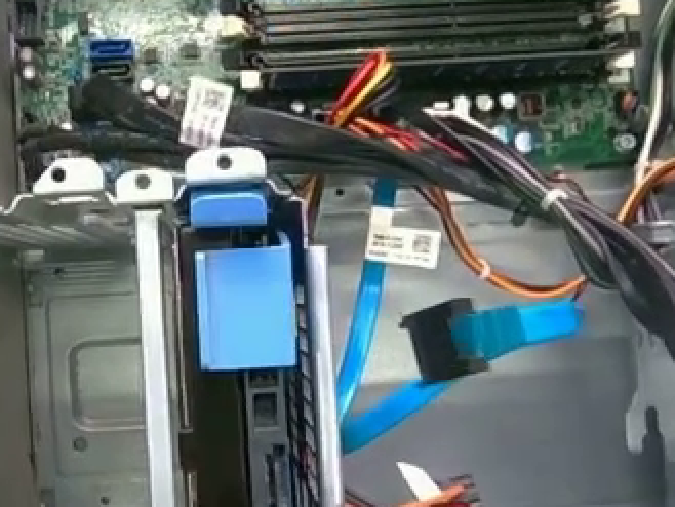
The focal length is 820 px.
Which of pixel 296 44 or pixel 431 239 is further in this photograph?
pixel 296 44

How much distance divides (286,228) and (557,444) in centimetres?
20.7

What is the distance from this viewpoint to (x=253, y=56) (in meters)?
0.305

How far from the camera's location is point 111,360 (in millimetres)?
320

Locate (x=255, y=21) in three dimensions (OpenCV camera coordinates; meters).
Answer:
(-0.031, -0.087, 0.306)

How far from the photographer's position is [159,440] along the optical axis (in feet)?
0.572

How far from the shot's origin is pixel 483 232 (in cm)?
34.0

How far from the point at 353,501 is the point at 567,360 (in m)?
0.147

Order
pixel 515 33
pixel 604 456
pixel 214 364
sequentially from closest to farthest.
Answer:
pixel 214 364 < pixel 515 33 < pixel 604 456

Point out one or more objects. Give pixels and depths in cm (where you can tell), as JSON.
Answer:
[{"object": "blue flat wire", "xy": [485, 335]}, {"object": "disk", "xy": [247, 306], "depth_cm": 17.6}]

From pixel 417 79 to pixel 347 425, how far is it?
0.143 metres

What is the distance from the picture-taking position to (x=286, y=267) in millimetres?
178

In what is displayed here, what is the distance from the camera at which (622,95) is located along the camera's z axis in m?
0.332

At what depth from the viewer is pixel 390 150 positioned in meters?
0.255

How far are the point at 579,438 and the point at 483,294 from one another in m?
0.072

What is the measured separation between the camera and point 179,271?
18.0cm

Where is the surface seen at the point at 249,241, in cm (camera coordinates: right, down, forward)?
(-2.0, -0.3, 17.9)

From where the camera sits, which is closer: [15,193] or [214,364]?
[214,364]
